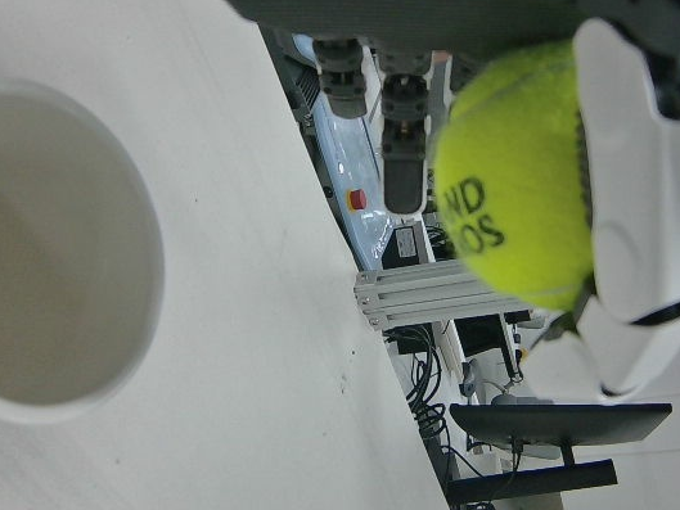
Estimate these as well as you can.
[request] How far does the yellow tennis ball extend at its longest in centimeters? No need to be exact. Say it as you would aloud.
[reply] Four centimetres
